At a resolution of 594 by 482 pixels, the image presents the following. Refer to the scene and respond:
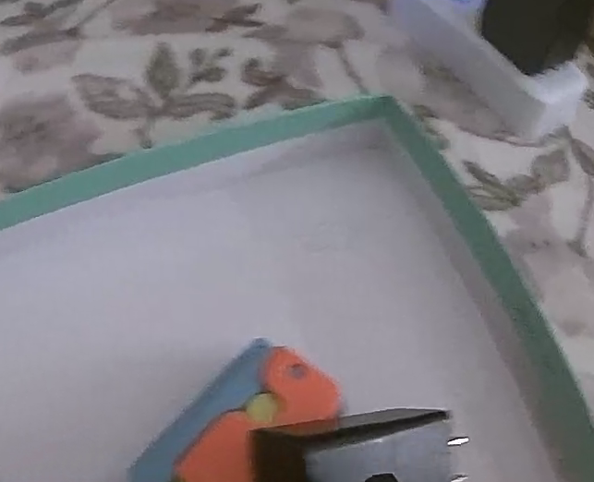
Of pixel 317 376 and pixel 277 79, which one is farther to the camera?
pixel 277 79

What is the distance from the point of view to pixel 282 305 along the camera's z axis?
208 mm

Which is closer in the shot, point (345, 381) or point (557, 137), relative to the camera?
point (345, 381)

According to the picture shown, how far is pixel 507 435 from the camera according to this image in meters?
0.185

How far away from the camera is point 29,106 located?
0.879 feet

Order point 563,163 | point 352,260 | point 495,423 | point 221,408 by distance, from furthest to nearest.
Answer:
1. point 563,163
2. point 352,260
3. point 495,423
4. point 221,408

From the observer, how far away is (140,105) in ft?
0.878

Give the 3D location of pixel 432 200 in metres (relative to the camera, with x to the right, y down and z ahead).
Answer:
(0.056, -0.017, 0.229)

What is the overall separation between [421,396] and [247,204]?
10.2cm

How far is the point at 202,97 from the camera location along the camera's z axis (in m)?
0.272

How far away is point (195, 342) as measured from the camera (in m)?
0.197

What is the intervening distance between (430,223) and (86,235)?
14.1cm

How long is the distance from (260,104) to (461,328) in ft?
0.458

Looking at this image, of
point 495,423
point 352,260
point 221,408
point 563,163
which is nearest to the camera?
point 221,408

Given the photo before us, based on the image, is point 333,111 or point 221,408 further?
point 333,111

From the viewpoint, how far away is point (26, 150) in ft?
0.821

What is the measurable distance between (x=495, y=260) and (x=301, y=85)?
13.4cm

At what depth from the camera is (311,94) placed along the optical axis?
0.276 m

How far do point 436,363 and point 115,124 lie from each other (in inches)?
7.11

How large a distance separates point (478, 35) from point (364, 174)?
0.108m

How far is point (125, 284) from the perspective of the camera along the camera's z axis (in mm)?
208

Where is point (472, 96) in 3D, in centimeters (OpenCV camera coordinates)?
(9.5, -7.7, 28.7)

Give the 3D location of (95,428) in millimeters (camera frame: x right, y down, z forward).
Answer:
(-67, 64, 176)
